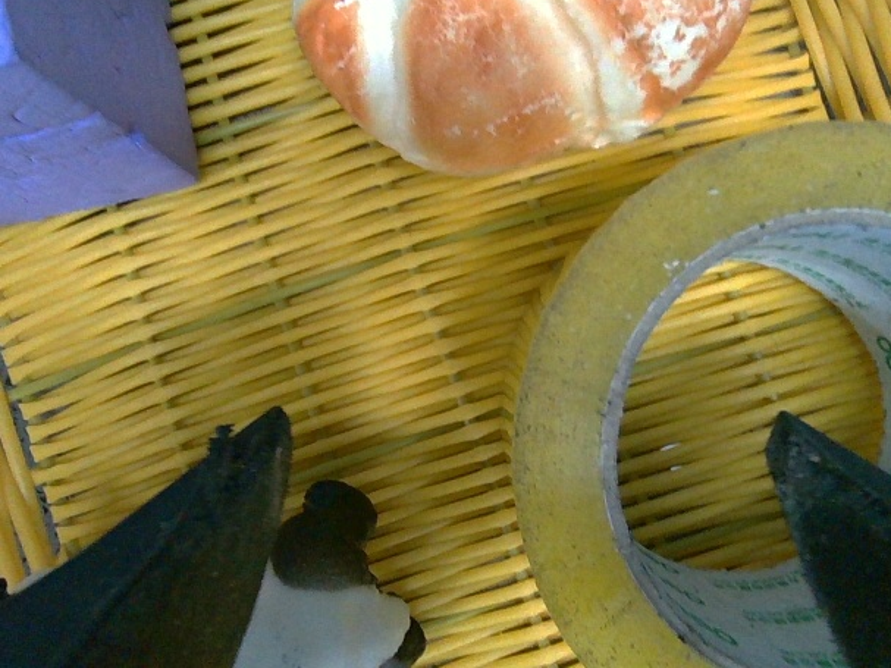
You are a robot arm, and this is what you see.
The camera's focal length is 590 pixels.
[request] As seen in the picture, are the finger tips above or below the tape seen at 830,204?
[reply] below
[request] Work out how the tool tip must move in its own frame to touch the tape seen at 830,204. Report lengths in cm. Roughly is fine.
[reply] 5 centimetres right / 4 centimetres up / 1 centimetre forward
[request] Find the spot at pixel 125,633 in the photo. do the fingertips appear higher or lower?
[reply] higher
